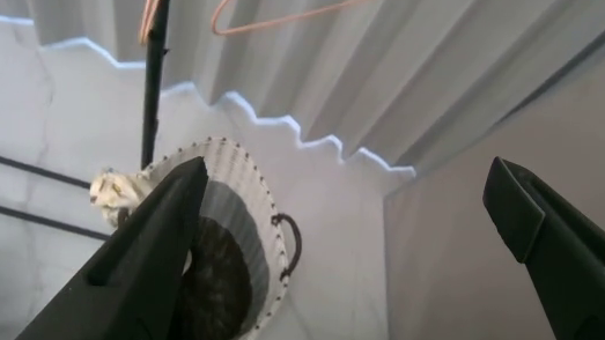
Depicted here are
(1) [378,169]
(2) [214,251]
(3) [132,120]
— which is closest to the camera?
(2) [214,251]

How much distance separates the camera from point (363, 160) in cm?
166.6

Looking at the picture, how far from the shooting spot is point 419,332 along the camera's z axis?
3.788ft

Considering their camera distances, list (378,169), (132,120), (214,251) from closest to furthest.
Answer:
(214,251), (132,120), (378,169)

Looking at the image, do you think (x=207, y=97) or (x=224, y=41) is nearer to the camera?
(x=224, y=41)

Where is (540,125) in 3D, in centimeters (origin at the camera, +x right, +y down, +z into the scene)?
(69.2, -13.0, 105.5)

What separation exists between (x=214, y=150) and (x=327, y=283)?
2.184 feet

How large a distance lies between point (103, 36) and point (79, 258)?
0.804m

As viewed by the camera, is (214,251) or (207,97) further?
(207,97)

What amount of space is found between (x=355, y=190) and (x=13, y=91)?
1.252 metres

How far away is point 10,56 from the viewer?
1.303 meters

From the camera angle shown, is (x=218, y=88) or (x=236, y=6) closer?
(x=236, y=6)

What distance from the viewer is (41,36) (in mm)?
1338

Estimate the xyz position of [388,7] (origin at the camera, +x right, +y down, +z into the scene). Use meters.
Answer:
(0.255, -0.485, 1.114)

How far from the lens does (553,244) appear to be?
0.486 feet

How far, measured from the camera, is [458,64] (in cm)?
124.2

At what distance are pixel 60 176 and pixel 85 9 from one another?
59.5 cm

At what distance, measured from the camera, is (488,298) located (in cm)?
97.9

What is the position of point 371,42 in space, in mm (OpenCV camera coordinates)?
(223, -411, 1203)

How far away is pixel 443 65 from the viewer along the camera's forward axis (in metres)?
1.251

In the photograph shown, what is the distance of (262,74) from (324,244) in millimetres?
669

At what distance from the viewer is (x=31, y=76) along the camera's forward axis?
4.246ft

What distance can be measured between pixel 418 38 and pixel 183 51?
31.66 inches
